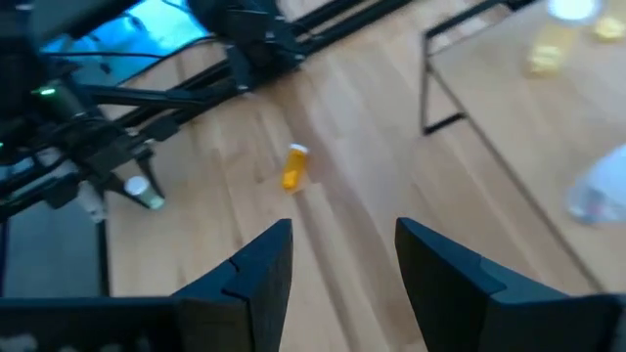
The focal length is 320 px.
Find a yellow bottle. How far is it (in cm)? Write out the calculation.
Location: (298, 151)
Edge pixels: (289, 189), (300, 145)
Size in the image = sqrt((300 - 289)^2 + (189 - 145)^2) = 45 px
True size ≈ 6.5 cm
Depth = focal length * true size / size in the image = 320 * 6.5 / 45 = 46.2 cm
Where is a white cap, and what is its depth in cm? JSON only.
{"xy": [135, 186], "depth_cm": 45.8}
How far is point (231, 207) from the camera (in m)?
0.47
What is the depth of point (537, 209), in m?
0.23
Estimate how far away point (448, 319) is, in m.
0.07
